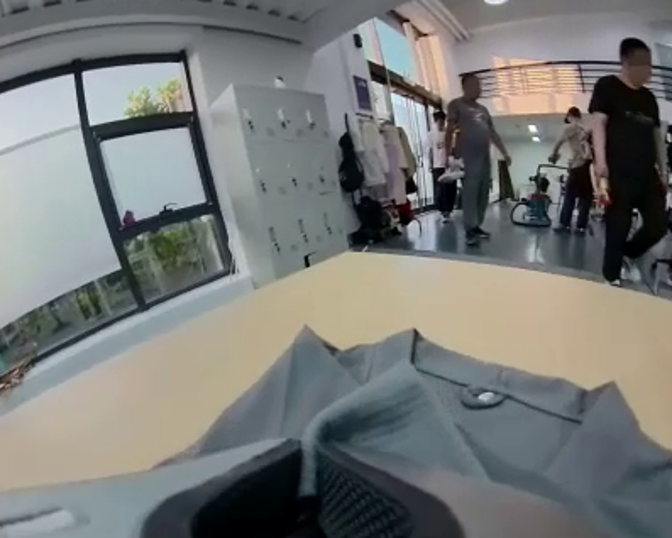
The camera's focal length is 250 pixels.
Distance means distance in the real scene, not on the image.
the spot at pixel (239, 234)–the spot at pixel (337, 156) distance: 1.46 m
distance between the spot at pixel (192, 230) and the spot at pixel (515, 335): 2.46 m
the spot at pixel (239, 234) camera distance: 2.12 m
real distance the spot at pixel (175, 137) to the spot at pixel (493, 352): 2.59 m
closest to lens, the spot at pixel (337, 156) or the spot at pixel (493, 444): the spot at pixel (493, 444)
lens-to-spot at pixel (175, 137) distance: 1.90 m
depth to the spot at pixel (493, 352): 0.25 m
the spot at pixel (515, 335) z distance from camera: 0.27 m
